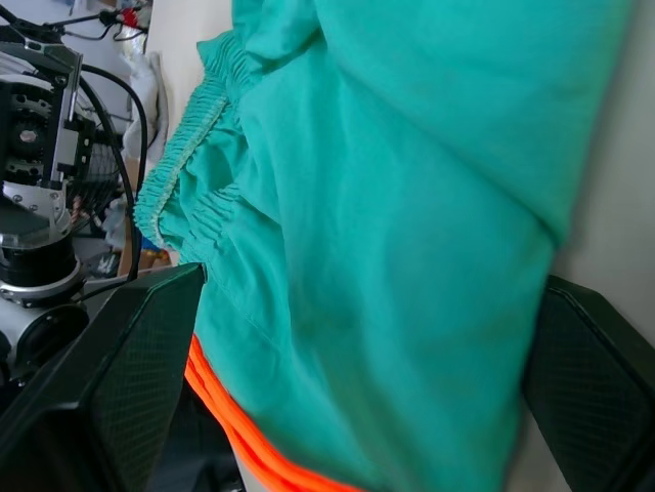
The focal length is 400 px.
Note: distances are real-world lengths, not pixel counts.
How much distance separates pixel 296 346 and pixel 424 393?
0.113 ft

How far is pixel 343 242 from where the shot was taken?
0.097 meters

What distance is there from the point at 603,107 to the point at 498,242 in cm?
3.3

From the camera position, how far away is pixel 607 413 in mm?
63

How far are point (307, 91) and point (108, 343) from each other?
81mm

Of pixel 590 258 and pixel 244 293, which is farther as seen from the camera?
pixel 244 293

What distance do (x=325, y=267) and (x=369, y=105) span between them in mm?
41

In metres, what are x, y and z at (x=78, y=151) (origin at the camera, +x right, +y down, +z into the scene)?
(-0.155, -0.057, 0.248)

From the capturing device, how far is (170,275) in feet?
0.275

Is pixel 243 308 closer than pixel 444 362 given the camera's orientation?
No

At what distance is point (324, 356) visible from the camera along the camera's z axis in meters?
0.094

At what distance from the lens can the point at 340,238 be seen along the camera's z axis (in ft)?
0.321

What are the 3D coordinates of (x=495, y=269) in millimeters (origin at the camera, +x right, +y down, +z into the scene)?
(33, 5, 78)

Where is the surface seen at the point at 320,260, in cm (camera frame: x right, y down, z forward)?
(-0.2, 0.5, 10.0)

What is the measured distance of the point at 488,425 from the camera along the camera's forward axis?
0.080m

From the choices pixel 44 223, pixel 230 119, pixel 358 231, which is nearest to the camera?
pixel 358 231

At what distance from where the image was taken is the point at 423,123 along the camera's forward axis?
84mm

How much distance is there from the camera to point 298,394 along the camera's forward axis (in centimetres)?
11.1

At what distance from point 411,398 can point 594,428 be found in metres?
0.031

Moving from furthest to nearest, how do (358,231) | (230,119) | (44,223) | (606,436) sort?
(44,223), (230,119), (358,231), (606,436)

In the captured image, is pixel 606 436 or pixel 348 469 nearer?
pixel 606 436

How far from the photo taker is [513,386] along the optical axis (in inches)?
3.17

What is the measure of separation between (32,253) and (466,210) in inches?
13.85
